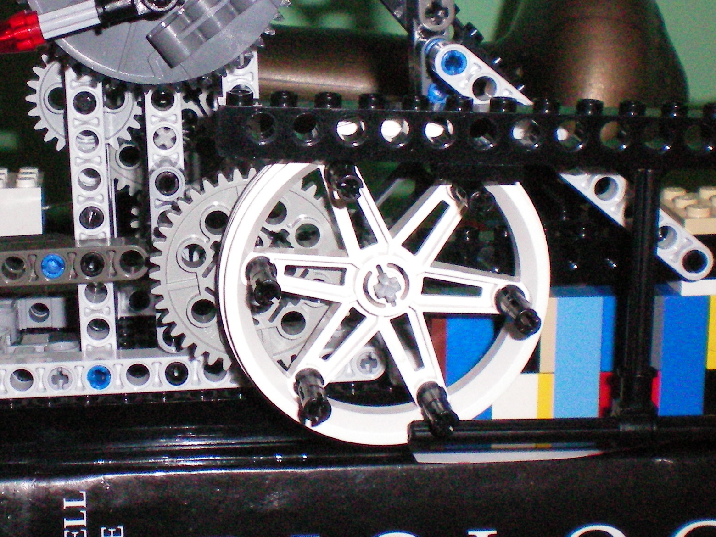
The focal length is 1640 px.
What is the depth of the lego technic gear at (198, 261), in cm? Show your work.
Opposite edges: (225, 173), (225, 369)
True size: about 3.9 cm
Size in the image = 369 - 173 = 196 px
Depth = focal length * true size / size in the image = 1640 * 3.9 / 196 = 32.6 cm
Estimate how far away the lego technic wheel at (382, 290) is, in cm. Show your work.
Opposite edges: (217, 294), (548, 294)
True size: about 6.4 cm
Size in the image = 548 - 217 = 331 px
Depth = focal length * true size / size in the image = 1640 * 6.4 / 331 = 31.7 cm
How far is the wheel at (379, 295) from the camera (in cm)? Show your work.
Opposite edges: (217, 297), (548, 297)
True size: about 6.4 cm
Size in the image = 548 - 217 = 331 px
Depth = focal length * true size / size in the image = 1640 * 6.4 / 331 = 31.7 cm
